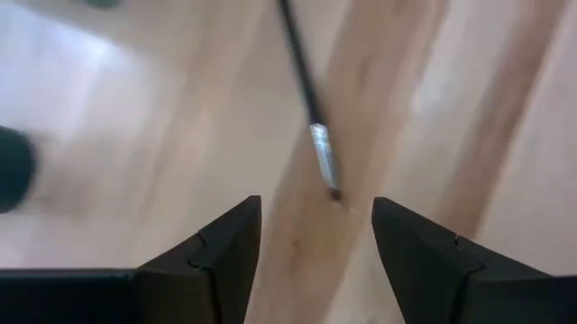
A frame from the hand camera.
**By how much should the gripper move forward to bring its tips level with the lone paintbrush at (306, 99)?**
2.0 in

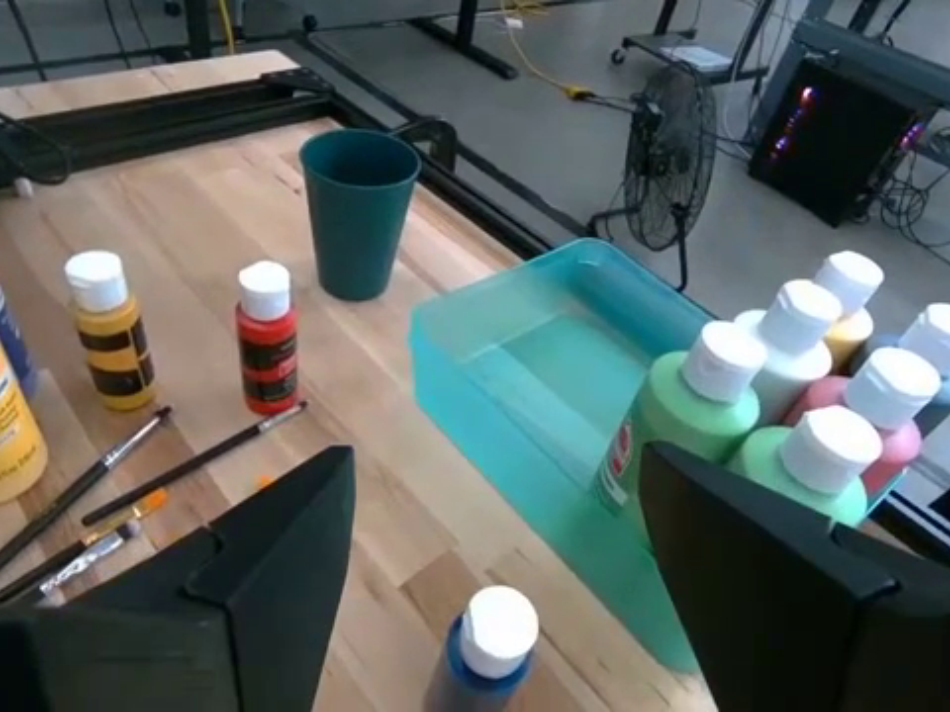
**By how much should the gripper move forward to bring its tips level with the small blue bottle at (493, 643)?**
3.1 in

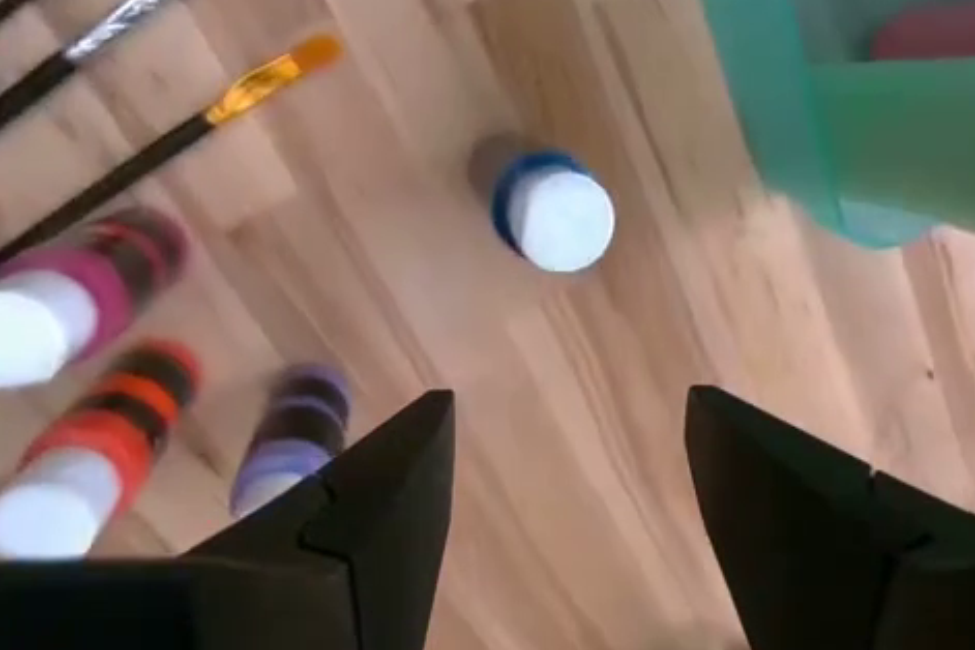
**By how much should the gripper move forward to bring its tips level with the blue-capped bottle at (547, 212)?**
3.0 in

